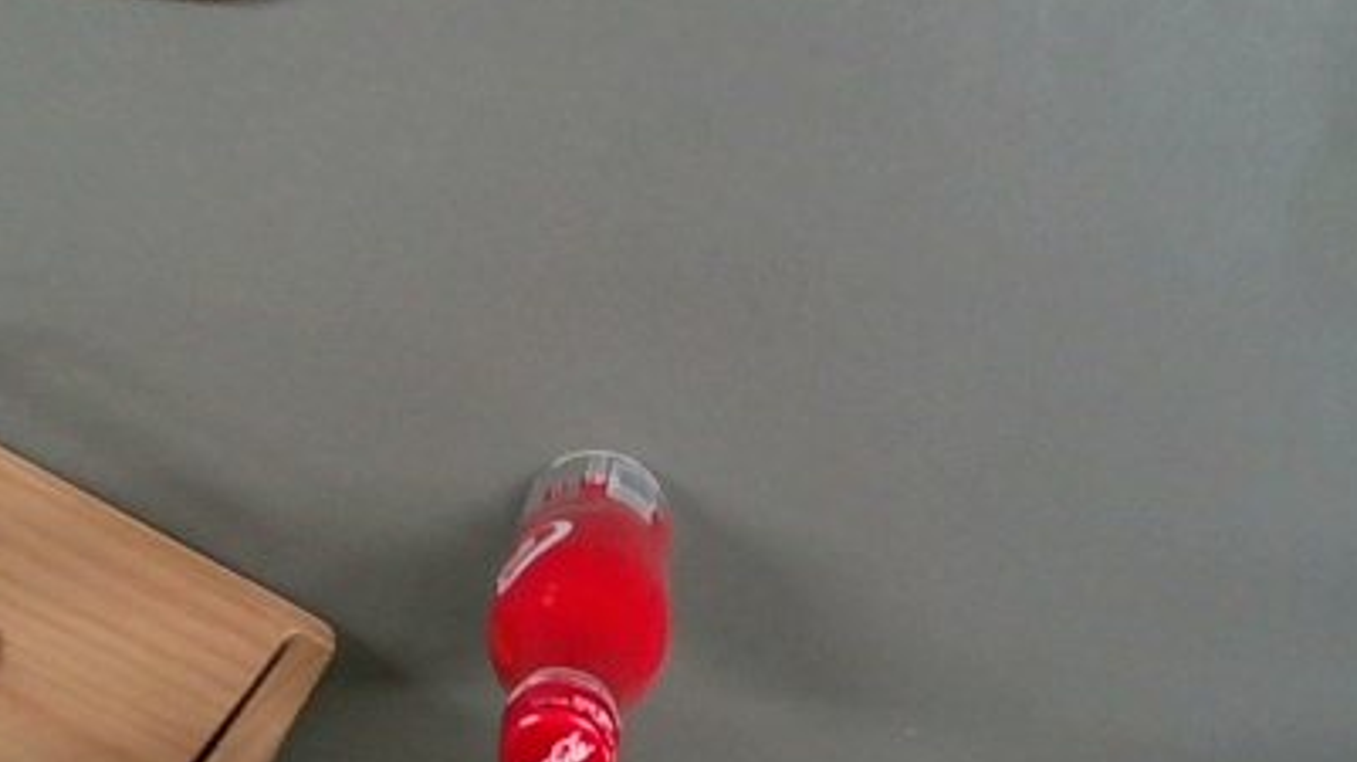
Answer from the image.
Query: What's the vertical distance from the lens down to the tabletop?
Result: It's 0.452 m up.
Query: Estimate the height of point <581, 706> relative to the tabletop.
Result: It's 0.178 m up.
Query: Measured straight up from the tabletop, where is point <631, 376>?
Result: It's 0.000 m up.
